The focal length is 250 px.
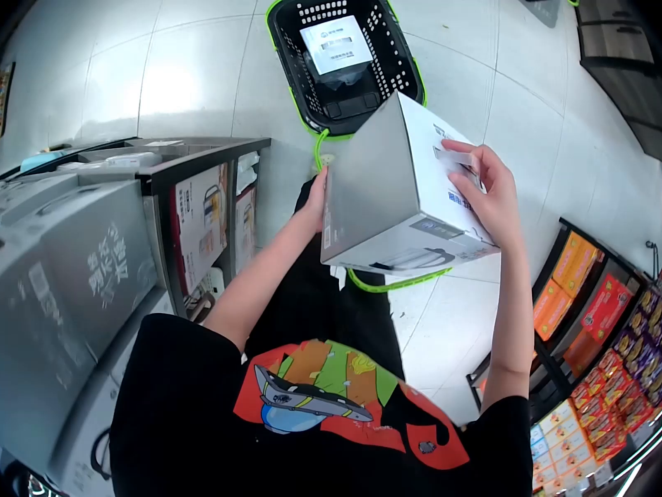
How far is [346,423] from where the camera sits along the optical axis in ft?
0.612

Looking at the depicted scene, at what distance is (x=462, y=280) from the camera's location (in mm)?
1401

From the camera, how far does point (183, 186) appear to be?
1.425 ft

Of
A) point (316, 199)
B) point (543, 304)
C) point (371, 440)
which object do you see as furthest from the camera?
point (543, 304)

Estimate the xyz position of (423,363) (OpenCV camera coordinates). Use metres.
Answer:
(0.769, 0.944, 1.841)

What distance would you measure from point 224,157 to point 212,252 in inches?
10.27

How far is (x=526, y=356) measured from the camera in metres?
0.250

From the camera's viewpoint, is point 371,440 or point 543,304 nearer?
point 371,440

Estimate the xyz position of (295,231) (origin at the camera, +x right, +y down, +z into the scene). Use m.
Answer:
(-0.057, -0.028, 0.403)

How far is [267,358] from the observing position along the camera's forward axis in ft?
0.859

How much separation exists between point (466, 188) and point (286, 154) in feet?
3.243

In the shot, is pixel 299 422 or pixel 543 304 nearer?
pixel 299 422

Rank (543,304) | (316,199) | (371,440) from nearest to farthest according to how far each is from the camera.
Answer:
(371,440) → (316,199) → (543,304)

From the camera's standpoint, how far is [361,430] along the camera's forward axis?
7.36 inches

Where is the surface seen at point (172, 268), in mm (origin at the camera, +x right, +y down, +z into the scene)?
(-305, 36, 420)

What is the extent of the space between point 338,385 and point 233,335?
0.151 metres

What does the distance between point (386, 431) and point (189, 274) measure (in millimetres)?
511

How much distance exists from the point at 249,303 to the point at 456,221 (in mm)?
277

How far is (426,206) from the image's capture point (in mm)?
219

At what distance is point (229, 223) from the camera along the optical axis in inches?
29.08

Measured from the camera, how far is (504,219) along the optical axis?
222mm

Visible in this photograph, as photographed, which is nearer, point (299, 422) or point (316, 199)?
point (299, 422)

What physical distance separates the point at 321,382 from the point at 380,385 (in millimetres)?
83
